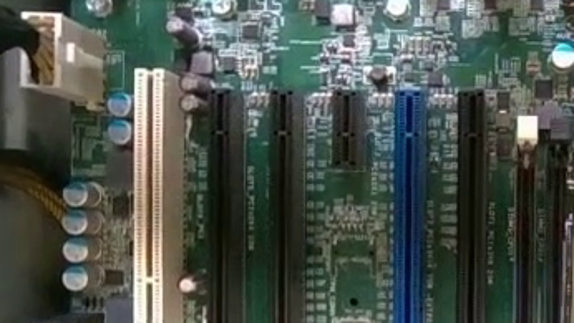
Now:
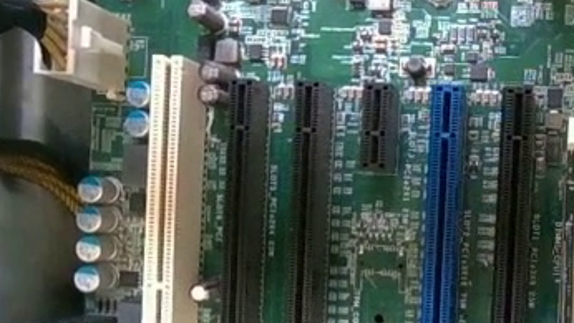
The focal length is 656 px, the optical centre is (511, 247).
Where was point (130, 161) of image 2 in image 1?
[112, 167]
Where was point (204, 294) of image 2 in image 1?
[192, 285]
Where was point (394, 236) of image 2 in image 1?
[364, 226]
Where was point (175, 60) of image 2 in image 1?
[156, 72]
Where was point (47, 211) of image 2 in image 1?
[31, 216]
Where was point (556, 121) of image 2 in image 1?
[505, 120]
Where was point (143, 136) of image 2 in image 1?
[126, 143]
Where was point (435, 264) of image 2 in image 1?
[404, 249]
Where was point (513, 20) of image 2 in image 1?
[464, 32]
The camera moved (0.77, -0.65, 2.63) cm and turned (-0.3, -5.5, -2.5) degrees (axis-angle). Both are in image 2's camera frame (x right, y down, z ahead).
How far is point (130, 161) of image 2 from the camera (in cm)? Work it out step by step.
In image 1: (112, 167)
Lens distortion: small
Corrected for the turn = (112, 167) rotated by (0.3, 5.5, 2.5) degrees = (197, 153)
Parallax in x = 197 - 130 = 67 px
Pixels from centre = 197 - 511 = -314 px
Depth = (focal length · move right - pixels from centre · move ahead) / parallax = (656 · 0.77 - (-314) · 2.63) / 67 = (505.12 - (-825.82)) / 67 = 1330.94 / 67 = 19.9 cm
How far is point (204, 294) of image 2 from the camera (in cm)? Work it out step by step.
In image 1: (192, 285)
Lens distortion: small
Corrected for the turn = (192, 285) rotated by (0.3, 5.5, 2.5) degrees = (265, 268)
Parallax in x = 265 - 204 = 61 px
Pixels from centre = 265 - 511 = -246 px
Depth = (focal length · move right - pixels from centre · move ahead) / parallax = (656 · 0.77 - (-246) · 2.63) / 61 = (505.12 - (-646.98)) / 61 = 1152.1 / 61 = 18.9 cm
